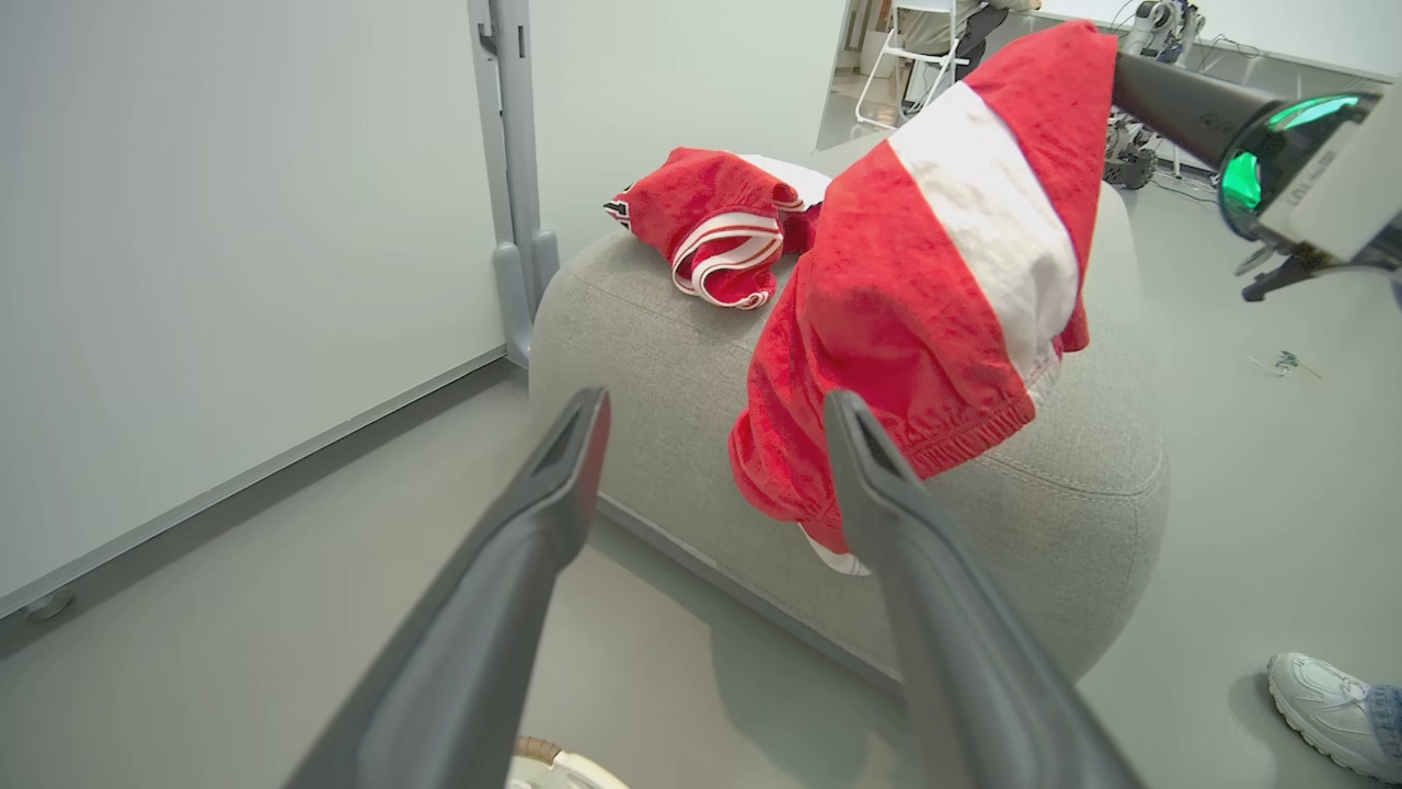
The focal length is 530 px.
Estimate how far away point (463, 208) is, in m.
0.68
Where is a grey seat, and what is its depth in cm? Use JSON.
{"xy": [1058, 502], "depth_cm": 33.6}
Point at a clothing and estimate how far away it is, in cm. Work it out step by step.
Pixel: (927, 319)
Opposite edges: (819, 221), (1084, 345)
Apparent size = sqrt((1084 - 819)^2 + (345 - 221)^2) = 293 px
Actual size ≈ 11.7 cm
Depth = focal length * actual size / apparent size = 530 * 11.7 / 293 = 21.2 cm
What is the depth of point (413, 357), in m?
0.70
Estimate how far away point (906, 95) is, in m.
3.31
